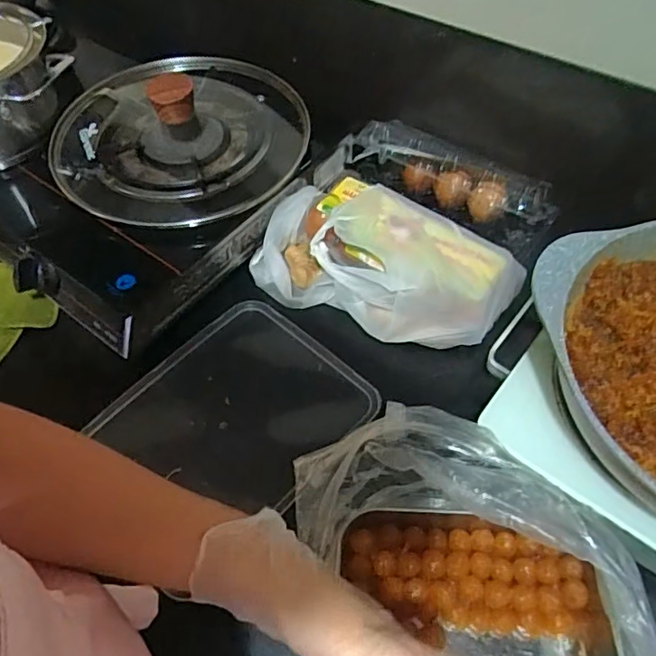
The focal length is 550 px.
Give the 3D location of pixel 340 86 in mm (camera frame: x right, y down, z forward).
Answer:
(18, -360, 820)

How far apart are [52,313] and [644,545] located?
596 millimetres

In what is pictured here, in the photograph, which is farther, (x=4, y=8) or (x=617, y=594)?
(x=4, y=8)

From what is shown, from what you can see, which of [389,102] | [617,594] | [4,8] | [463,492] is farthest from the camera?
[389,102]

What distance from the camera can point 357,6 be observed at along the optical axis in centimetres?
65.0

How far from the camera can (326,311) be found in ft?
1.991

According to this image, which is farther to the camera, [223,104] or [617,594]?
[223,104]

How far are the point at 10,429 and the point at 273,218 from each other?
36.4cm

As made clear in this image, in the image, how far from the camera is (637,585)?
1.199 feet

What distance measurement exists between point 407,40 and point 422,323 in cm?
39.3

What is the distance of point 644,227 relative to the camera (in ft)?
1.540

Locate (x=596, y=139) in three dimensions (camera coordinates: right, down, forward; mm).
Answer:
(318, -223, 651)

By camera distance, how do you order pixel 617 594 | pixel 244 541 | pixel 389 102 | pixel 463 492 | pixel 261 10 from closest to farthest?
pixel 244 541, pixel 617 594, pixel 463 492, pixel 261 10, pixel 389 102

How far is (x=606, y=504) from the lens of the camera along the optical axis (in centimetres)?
42.2

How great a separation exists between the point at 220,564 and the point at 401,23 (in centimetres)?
64.1

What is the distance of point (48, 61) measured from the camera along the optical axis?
0.605 meters

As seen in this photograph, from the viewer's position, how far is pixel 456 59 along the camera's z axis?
2.323 ft

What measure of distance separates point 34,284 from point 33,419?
0.283 m

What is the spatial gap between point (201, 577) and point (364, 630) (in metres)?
0.096

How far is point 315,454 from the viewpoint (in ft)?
1.427

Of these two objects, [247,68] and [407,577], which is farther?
[247,68]

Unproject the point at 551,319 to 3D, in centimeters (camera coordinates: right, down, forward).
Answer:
(17.0, -0.7, 41.8)

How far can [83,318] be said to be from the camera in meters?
0.561
